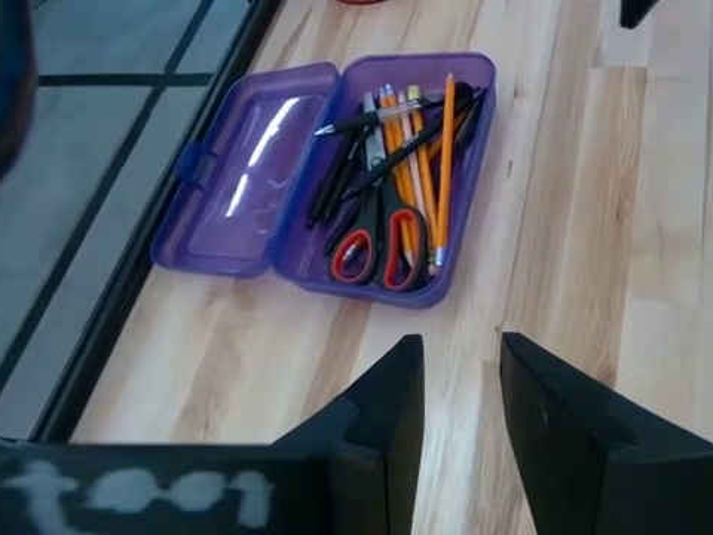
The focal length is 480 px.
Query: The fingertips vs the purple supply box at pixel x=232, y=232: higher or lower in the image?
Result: Lower
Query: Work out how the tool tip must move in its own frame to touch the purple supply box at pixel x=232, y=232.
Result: Left by 7.1 inches, down by 2.2 inches and forward by 12.4 inches
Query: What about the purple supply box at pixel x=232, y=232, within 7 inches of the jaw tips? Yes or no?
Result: No
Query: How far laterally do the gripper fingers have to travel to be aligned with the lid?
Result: Left by 7.4 inches
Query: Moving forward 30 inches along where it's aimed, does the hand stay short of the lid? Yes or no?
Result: No
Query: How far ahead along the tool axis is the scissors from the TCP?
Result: Approx. 9.2 inches
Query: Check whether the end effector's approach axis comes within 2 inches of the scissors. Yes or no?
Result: No
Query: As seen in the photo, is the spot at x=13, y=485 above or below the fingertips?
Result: Below
